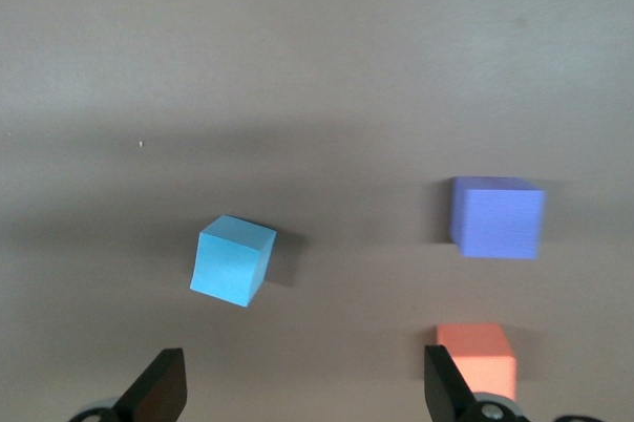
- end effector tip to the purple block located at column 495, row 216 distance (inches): 9.2
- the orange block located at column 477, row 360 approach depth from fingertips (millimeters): 200
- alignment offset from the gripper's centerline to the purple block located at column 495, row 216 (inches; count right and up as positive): (+5.9, +1.2)
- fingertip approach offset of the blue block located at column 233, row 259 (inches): 8.3
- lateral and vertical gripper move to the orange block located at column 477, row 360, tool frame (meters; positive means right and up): (+0.148, -0.108)
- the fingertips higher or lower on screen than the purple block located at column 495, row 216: lower
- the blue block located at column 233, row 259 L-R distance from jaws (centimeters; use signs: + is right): -7.8
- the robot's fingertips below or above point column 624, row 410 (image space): above
